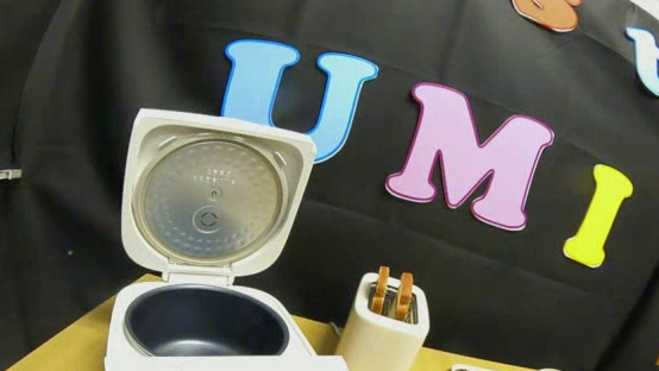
(1) Who is nearer to the camera, the point at (58, 164) or the point at (198, 217)?
Solution: The point at (198, 217)
(2) what is distance of the point at (115, 272) to the camera
Solution: 81.6 centimetres
(3) Not the pixel distance, the real one: how far is the point at (58, 164) from the point at (115, 272)?
Solution: 35.0 centimetres
(4) Give the depth of the point at (58, 259) relative to the camera.
Solution: 78.9 centimetres
(5) How far from the camera would you say the point at (569, 333) is?
Solution: 81.2 centimetres
